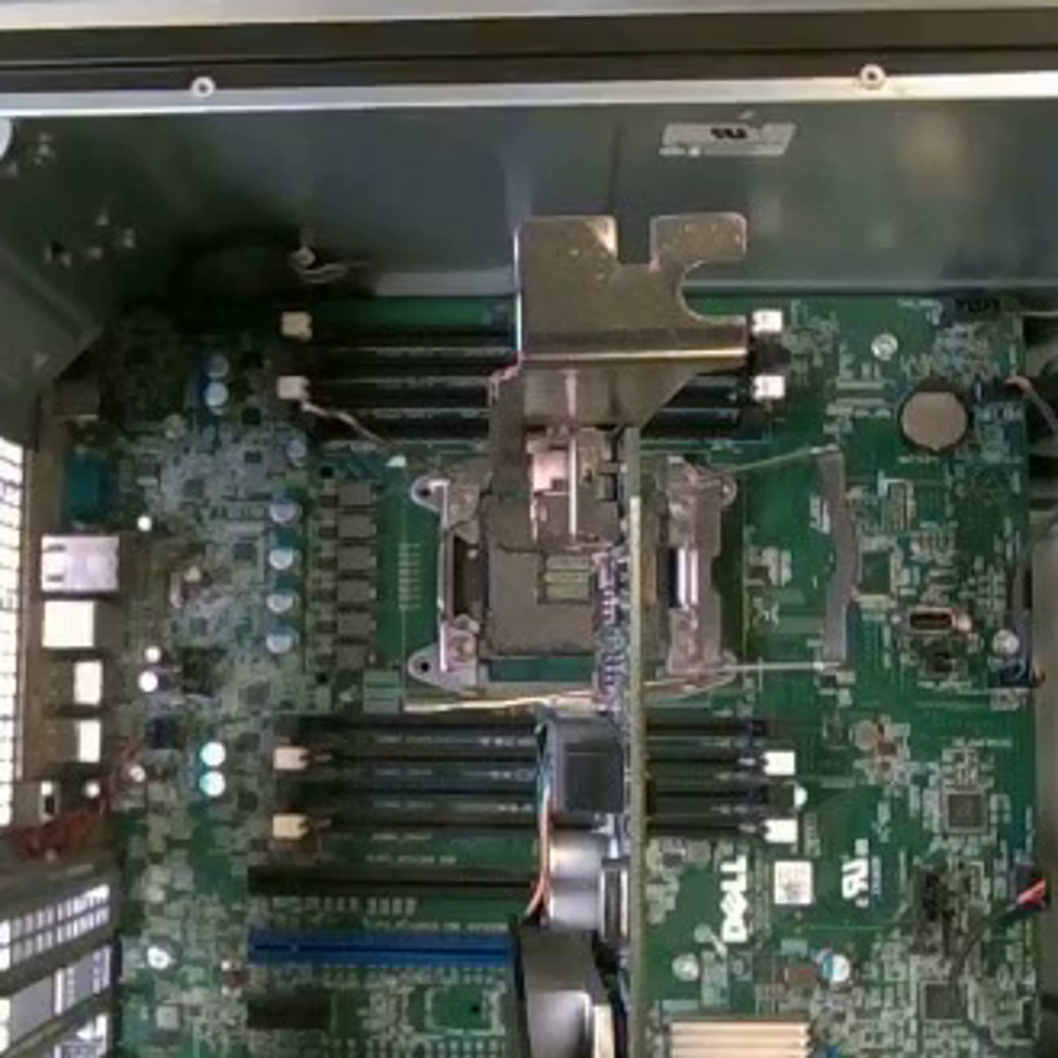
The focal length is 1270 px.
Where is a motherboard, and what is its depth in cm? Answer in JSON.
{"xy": [326, 770], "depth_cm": 39.7}
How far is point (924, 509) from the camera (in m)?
0.391
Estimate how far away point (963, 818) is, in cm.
38.3
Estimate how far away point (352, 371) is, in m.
0.407
